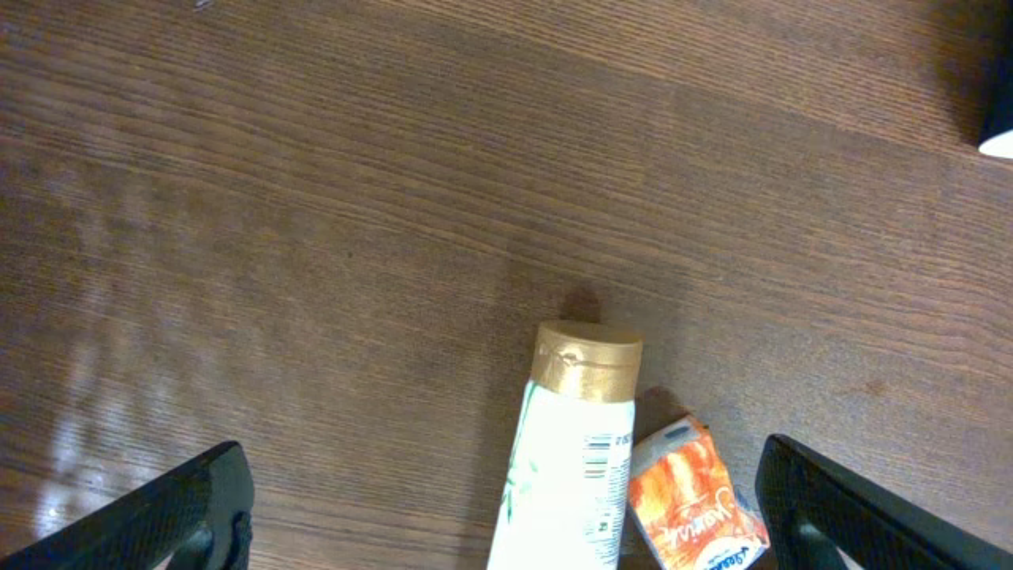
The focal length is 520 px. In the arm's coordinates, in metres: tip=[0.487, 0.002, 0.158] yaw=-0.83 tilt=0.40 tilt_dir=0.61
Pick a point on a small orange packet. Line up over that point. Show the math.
Small orange packet: pixel (705, 532)
Going straight down, the gripper lands at: (489, 332)
Gap right in the image ≈ 0.103 m
Gap up in the image ≈ -0.093 m
Image right, in the arm's axes = (cos(yaw), sin(yaw)) = (cos(-0.83), sin(-0.83)) = (0.675, -0.738)
Image up, in the arm's axes = (-sin(yaw), cos(yaw)) = (0.738, 0.675)
Move = gap right × image right + gap up × image up = 0.103 × (0.675, -0.738) + (-0.093) × (0.738, 0.675) = (0.001, -0.139) m
New position = tip + move = (0.487, 0.002) + (0.001, -0.139) = (0.488, -0.137) m
Length of the move = √(0.001² + (-0.139)²) = 0.139 m
Lined up already (within 0.02 m)? 0.139 ≥ 0.02, so no
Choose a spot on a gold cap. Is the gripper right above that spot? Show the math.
Gold cap: pixel (586, 366)
Going straight down, the gripper lands at: (489, 332)
Gap right in the image ≈ 0.040 m
Gap up in the image ≈ -0.008 m
Image right, in the arm's axes = (cos(yaw), sin(yaw)) = (cos(-0.83), sin(-0.83)) = (0.675, -0.738)
Image up, in the arm's axes = (-sin(yaw), cos(yaw)) = (0.738, 0.675)
Move = gap right × image right + gap up × image up = 0.040 × (0.675, -0.738) + (-0.008) × (0.738, 0.675) = (0.021, -0.035) m
New position = tip + move = (0.487, 0.002) + (0.021, -0.035) = (0.508, -0.033) m
Length of the move = √(0.021² + (-0.035)²) = 0.041 m
Lined up (within 0.02 m)? 0.041 ≥ 0.02, so no
